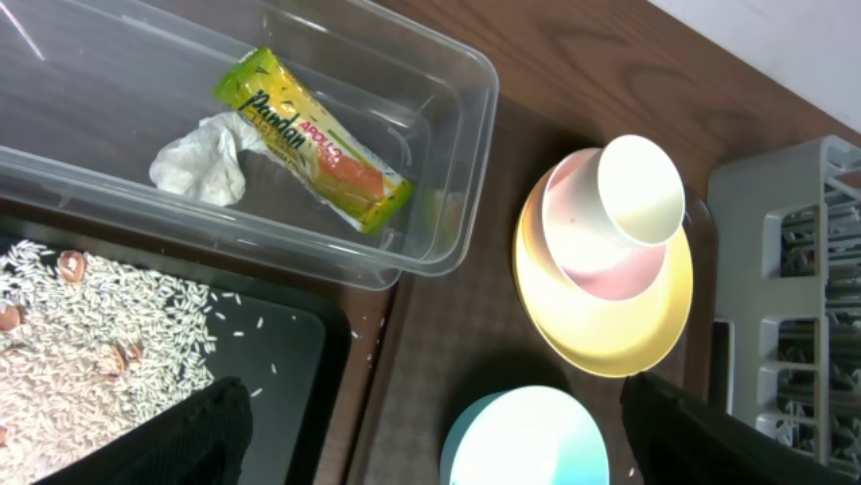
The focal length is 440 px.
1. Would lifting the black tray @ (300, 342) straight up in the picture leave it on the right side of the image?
no
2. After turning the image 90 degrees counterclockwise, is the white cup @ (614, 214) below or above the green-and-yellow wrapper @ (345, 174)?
above
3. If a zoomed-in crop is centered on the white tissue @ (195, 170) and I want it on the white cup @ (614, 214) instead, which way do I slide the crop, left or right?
right
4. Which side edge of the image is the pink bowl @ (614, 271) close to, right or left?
right
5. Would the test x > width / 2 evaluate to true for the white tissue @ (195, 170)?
no
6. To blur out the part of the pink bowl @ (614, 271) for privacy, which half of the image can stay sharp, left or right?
left
